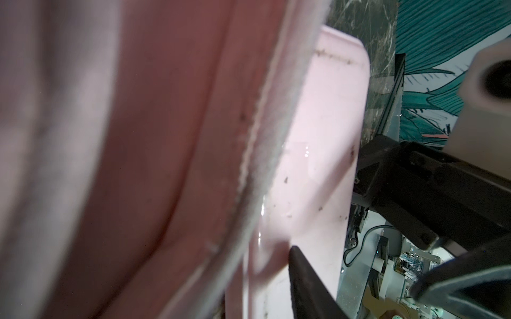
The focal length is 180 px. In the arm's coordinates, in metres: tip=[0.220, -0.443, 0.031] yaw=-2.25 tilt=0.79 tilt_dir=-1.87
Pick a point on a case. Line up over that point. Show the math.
Case: at (326, 138)
Going straight down, the gripper lands at: (248, 257)
Gap right in the picture ≈ 0.037 m
Gap up in the picture ≈ 0.058 m
Picture right, in the arm's axes = (cos(yaw), sin(yaw)) = (cos(-2.25), sin(-2.25)) = (-0.628, -0.778)
Picture up, in the arm's axes = (-sin(yaw), cos(yaw)) = (0.778, -0.628)
Move = gap right * picture right + gap up * picture up = 0.037 * (-0.628, -0.778) + 0.058 * (0.778, -0.628) = (0.022, -0.065) m
New position = tip + move = (0.220, -0.443) + (0.022, -0.065) = (0.242, -0.508) m
Length of the move = sqrt(0.022^2 + (-0.065)^2) = 0.069 m
Lined up before the move (within 0.02 m)? 0.069 >= 0.02, so no
